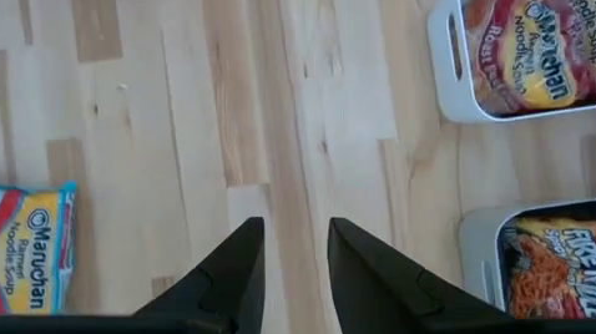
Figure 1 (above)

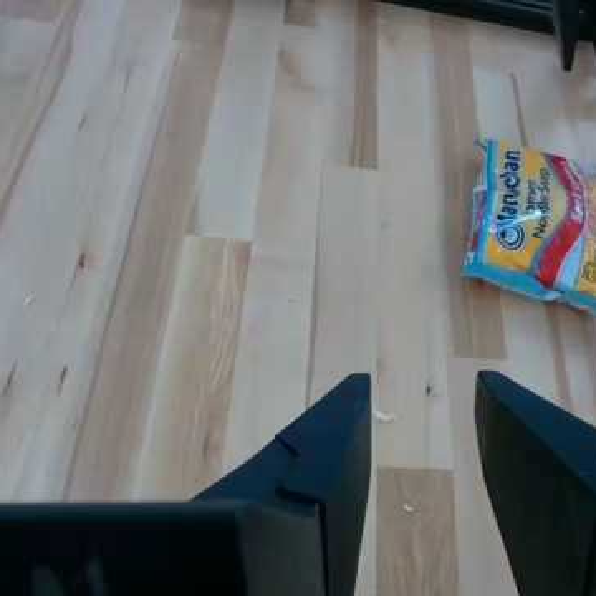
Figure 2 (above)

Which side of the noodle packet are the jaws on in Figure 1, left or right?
right
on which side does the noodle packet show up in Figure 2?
right
